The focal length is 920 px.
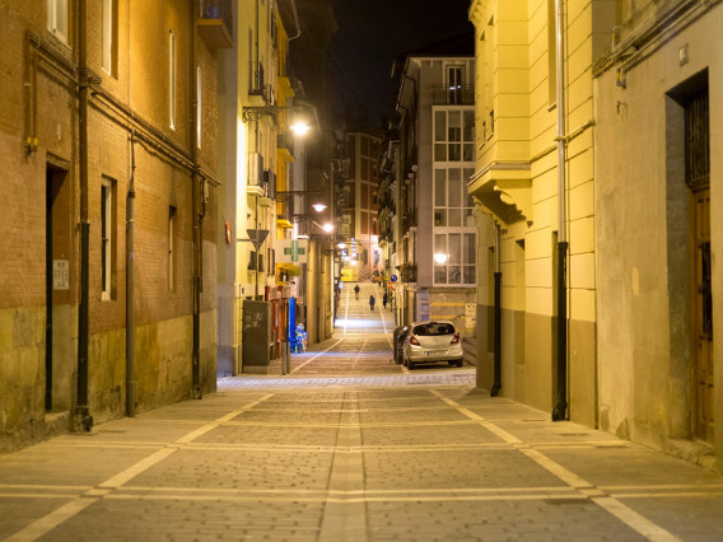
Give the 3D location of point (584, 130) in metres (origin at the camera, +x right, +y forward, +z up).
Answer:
(3.11, 12.76, 1.96)

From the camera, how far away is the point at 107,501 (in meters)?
6.98

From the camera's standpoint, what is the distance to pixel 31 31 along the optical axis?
32.6 feet

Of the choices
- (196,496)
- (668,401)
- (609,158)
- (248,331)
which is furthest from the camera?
(248,331)

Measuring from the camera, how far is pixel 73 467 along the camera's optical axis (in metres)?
8.43

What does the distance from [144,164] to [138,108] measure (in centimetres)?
97

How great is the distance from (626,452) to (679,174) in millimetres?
2972

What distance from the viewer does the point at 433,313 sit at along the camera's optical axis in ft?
161

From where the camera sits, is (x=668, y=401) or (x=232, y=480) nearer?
(x=232, y=480)

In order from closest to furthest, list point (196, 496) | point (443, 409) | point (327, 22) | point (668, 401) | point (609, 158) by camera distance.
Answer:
1. point (196, 496)
2. point (668, 401)
3. point (609, 158)
4. point (443, 409)
5. point (327, 22)

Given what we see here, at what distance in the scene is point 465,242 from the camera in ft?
163

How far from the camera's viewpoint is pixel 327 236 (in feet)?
216

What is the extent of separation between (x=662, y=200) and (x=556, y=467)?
122 inches

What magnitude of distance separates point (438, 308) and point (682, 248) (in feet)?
130

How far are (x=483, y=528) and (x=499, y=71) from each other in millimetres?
12334

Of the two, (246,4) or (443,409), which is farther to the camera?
(246,4)

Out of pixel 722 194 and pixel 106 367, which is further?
pixel 106 367

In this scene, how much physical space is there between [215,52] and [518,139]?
9126mm

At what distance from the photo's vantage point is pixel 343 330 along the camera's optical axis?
71.0m

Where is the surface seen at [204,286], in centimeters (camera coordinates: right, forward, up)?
(-359, 2094, -36)

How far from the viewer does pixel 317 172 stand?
214 ft

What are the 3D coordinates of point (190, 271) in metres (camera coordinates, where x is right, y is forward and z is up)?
(-3.61, 19.35, -0.01)

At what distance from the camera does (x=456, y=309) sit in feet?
161
